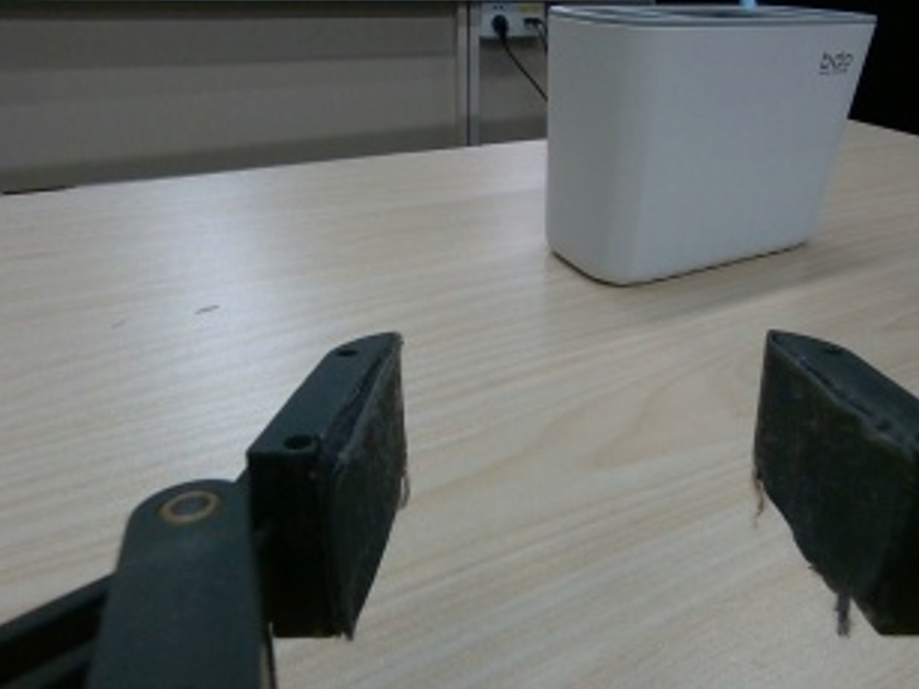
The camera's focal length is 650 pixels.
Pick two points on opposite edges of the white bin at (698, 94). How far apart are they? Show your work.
Physical span ≈ 14.1 cm
Edge pixels: (549, 145), (836, 145)
Span in the image = 836 - 549 = 287 px
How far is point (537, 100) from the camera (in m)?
1.751
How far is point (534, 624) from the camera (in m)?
0.147
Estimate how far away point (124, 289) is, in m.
0.279
